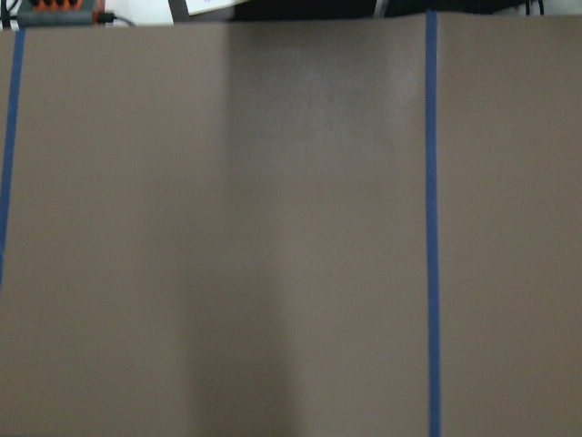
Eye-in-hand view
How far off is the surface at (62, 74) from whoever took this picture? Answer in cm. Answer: 41.1 centimeters
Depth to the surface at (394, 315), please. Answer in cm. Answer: 37.0 centimeters
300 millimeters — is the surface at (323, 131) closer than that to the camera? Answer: nope
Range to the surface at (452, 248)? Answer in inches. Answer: 14.8 inches
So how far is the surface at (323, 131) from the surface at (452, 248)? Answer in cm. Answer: 15.7 centimeters
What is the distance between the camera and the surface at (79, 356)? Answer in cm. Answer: 37.8 centimeters
